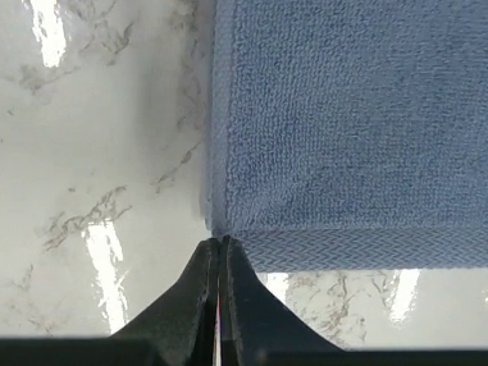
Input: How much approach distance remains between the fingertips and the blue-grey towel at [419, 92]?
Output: 3.8 centimetres
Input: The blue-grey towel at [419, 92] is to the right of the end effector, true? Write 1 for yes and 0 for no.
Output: 1
